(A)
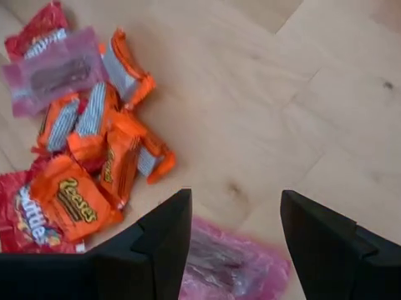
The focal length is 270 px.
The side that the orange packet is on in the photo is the left.
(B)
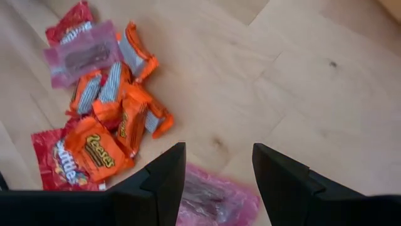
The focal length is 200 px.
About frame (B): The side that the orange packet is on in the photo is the left.
